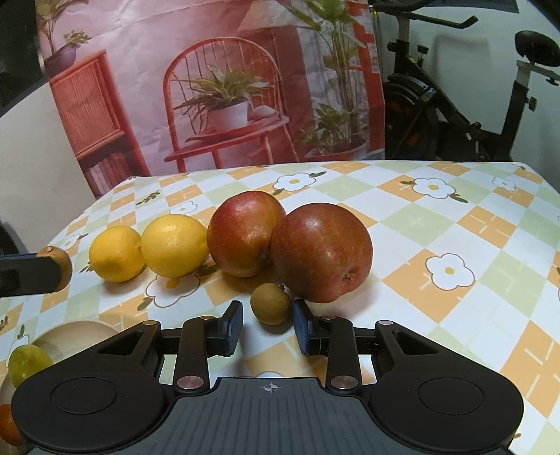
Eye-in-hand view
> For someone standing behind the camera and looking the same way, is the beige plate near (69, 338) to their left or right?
Left
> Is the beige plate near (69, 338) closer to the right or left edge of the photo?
Left
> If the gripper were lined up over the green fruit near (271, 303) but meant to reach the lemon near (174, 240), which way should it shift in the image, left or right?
Left
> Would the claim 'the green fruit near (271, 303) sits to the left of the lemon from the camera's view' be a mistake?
Yes
